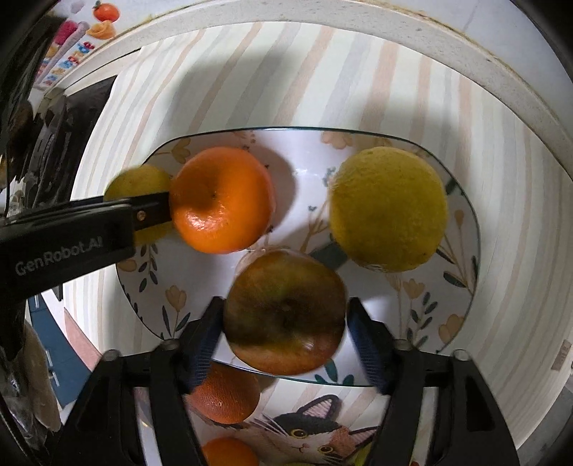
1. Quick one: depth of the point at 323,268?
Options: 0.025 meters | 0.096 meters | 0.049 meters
0.096 meters
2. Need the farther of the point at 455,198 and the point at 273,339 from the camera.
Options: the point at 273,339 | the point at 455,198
the point at 455,198
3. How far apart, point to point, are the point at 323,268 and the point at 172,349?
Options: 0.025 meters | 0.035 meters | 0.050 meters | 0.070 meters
0.070 meters
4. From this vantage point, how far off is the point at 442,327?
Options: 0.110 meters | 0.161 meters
0.110 meters
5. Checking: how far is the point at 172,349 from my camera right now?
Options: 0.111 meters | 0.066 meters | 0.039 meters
0.066 meters
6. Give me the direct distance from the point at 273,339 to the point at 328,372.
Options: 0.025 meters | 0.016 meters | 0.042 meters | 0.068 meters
0.068 meters
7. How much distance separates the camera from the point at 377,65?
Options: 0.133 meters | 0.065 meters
0.133 meters
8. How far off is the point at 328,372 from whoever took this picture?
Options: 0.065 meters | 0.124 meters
0.124 meters
